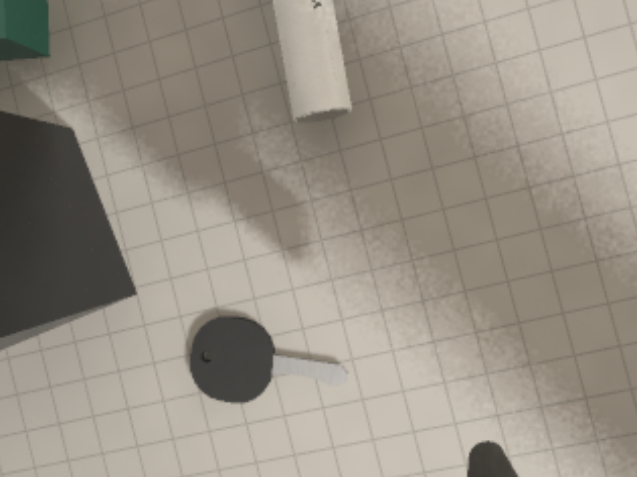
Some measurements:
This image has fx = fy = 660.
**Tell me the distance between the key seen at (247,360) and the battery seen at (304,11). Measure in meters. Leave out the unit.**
0.112

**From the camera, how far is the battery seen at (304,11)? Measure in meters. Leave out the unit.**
0.193

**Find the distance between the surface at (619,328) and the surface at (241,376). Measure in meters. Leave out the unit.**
0.118

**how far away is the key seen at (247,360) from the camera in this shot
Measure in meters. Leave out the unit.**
0.215

